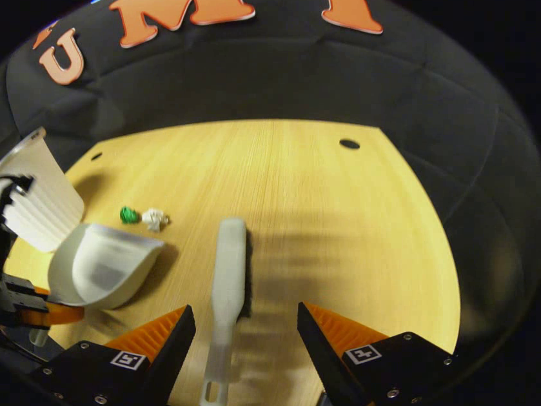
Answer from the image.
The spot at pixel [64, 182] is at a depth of 9.3 in.
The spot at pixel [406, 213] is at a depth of 11.9 in.
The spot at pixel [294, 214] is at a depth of 12.0 in.
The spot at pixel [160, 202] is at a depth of 13.0 in.
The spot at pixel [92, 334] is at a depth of 5.7 in.
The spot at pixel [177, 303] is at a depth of 8.2 in.
